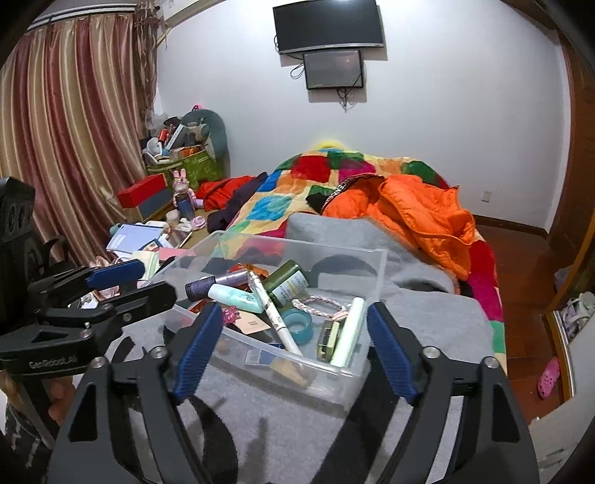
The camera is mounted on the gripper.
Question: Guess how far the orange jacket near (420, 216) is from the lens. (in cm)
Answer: approximately 41.6 cm

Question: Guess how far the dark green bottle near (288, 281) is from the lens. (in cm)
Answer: approximately 27.3 cm

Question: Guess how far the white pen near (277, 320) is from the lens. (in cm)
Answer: approximately 22.8 cm

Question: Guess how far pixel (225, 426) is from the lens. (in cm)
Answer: approximately 15.6 cm

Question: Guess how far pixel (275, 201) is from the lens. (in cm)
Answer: approximately 75.6 cm

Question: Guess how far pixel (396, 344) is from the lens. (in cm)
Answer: approximately 7.6 cm

